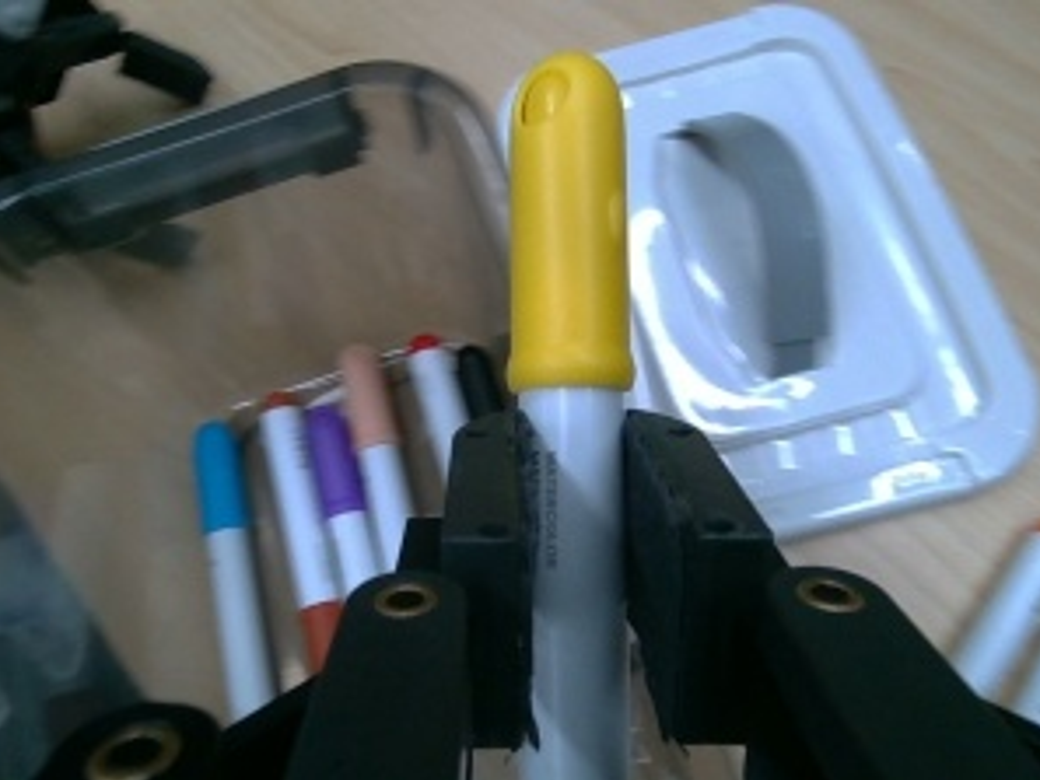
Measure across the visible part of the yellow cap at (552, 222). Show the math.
Physical size ~ 1.7 cm
Opposite edges: (512, 222), (625, 222)
Size in the image = 625 - 512 = 113 px
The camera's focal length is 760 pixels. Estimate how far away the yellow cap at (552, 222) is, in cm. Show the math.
Depth = focal length * physical size / size in the image = 760 * 1.7 / 113 = 11.4 cm
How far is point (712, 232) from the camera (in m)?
0.317
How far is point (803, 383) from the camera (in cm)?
28.9
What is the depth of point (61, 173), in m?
0.214
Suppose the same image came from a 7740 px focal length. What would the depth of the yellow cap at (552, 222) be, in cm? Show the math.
Depth = focal length * physical size / size in the image = 7740 * 1.7 / 113 = 116.4 cm
